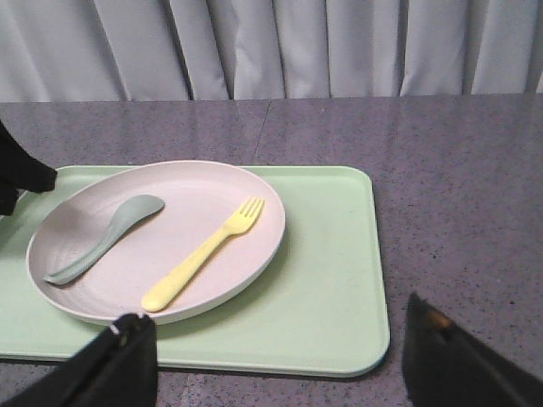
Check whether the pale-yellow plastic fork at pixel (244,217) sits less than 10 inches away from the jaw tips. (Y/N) N
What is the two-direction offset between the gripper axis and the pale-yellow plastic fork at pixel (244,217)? left by 1.1 inches and down by 3.5 inches
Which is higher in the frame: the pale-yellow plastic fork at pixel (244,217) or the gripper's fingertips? the pale-yellow plastic fork at pixel (244,217)
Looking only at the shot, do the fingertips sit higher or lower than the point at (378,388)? higher
